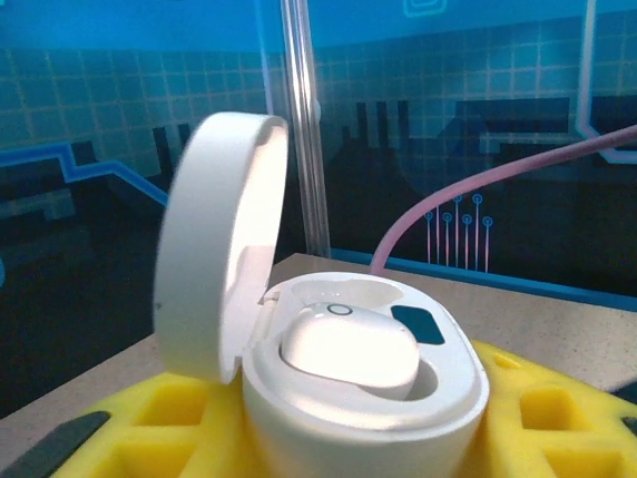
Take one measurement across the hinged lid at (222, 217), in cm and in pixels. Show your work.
Actual size: about 3.7 cm
Endpoints: (191, 374), (243, 114)
Size in pixels = sqrt((243 - 191)^2 + (374 - 114)^2) = 265 px
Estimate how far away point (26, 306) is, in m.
0.505
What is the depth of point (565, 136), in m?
0.648
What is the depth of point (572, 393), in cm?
6.7
